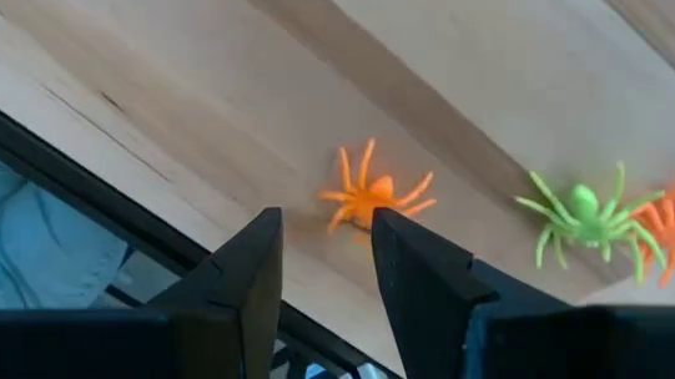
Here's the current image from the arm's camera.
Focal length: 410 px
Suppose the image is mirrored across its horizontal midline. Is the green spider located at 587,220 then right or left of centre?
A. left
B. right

B

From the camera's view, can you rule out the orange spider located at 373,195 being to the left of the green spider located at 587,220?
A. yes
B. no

B

